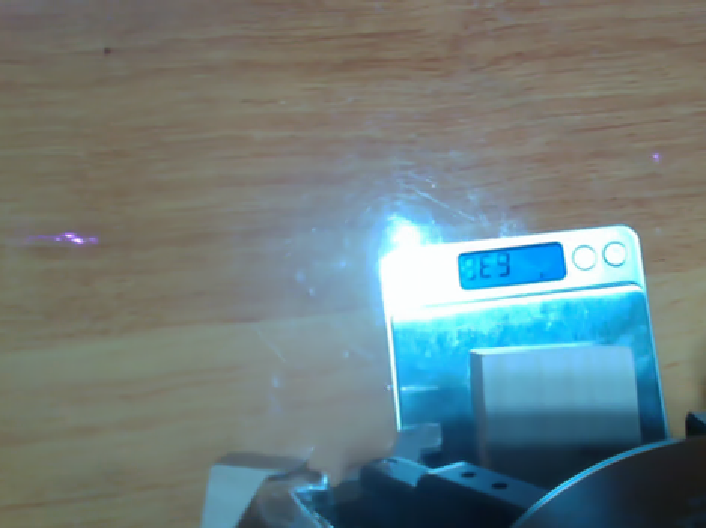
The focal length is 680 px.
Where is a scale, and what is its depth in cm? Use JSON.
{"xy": [524, 351], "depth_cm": 21.6}
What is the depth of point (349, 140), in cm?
29.0
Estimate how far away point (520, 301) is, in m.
0.271
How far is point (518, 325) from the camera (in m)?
0.269
